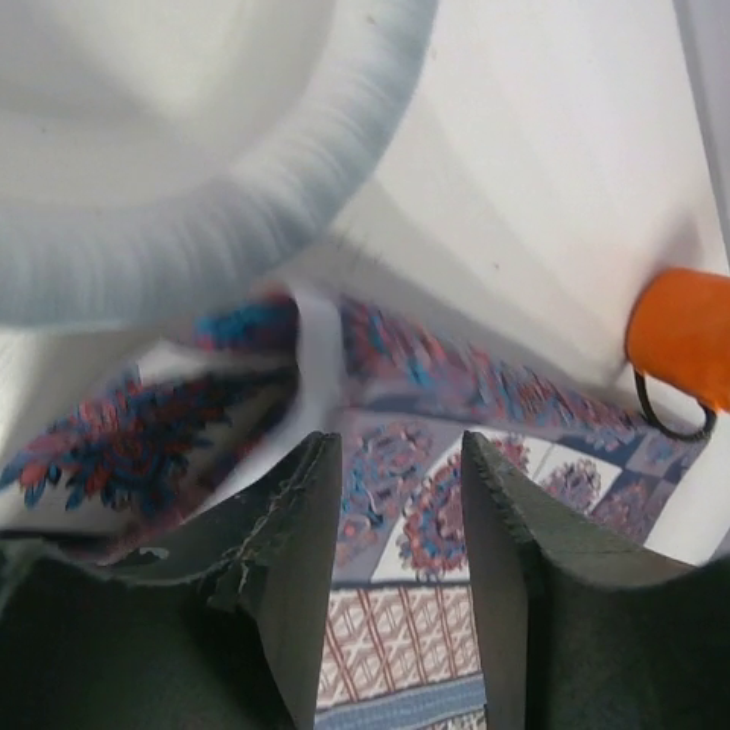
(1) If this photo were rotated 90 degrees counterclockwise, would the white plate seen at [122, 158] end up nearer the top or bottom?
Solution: bottom
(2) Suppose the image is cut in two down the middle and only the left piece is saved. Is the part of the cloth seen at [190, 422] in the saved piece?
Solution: yes
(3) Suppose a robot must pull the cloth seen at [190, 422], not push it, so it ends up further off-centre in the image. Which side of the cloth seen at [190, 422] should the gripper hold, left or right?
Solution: left
